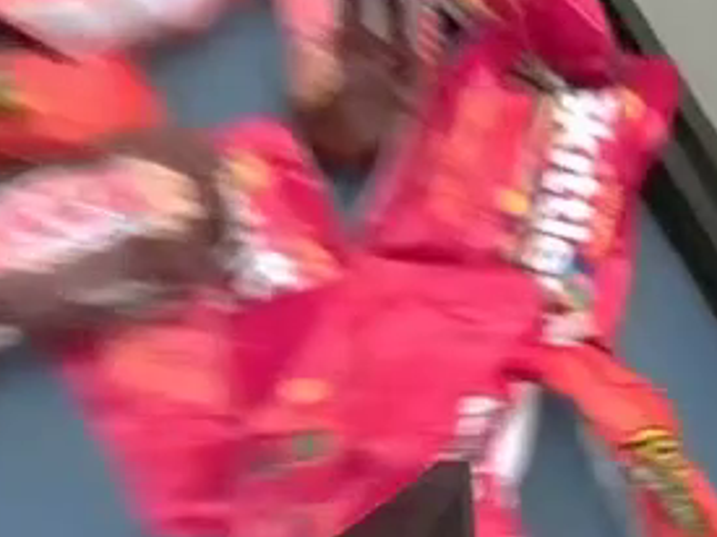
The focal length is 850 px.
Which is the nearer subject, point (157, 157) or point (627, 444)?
point (627, 444)

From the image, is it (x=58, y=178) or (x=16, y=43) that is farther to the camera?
(x=16, y=43)

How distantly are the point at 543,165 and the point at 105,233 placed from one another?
0.10 metres

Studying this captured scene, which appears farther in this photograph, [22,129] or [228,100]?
[228,100]

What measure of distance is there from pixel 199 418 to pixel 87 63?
0.09m

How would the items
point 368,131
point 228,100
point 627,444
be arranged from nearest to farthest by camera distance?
point 627,444
point 368,131
point 228,100

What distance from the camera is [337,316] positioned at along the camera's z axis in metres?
0.19

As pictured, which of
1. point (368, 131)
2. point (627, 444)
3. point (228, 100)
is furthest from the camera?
point (228, 100)

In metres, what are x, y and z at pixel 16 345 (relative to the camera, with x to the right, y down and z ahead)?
(-0.074, 0.018, 0.208)

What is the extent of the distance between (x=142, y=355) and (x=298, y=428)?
0.150 feet

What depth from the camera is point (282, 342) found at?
19.1 centimetres

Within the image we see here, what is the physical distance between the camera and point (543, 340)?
19.9 cm

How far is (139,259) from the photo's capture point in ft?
0.65

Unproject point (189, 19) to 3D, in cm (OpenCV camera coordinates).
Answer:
(-3.9, -6.0, 22.7)

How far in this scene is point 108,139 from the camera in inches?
8.30

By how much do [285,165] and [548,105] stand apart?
0.217ft

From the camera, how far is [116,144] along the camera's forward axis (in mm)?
210

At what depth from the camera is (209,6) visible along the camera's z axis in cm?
23.1

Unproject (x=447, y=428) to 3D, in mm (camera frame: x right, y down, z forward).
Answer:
(20, 36, 186)

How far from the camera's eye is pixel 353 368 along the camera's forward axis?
0.18m

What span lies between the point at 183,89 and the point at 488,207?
3.22 inches

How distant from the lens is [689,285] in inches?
8.67
